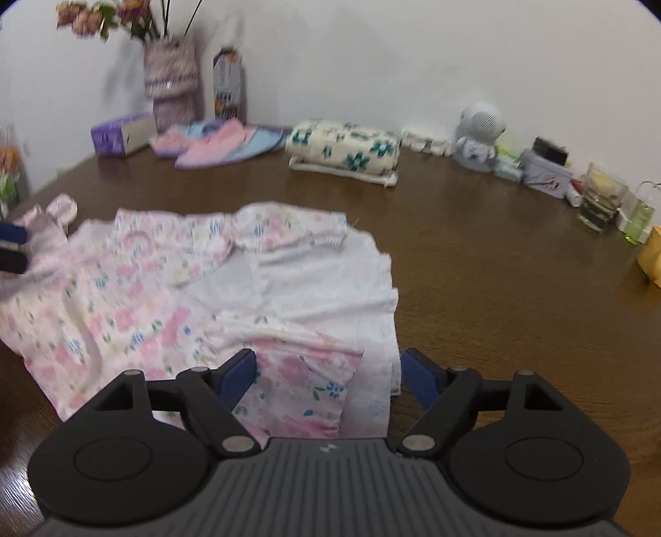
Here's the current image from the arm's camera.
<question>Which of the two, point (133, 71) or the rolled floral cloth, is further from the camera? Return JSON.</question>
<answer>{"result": "point (133, 71)"}</answer>
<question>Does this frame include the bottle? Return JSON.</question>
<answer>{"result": true}</answer>
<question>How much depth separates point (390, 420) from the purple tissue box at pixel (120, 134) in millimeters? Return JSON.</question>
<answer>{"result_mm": 301}</answer>
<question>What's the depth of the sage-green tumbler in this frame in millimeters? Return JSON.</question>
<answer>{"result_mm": null}</answer>
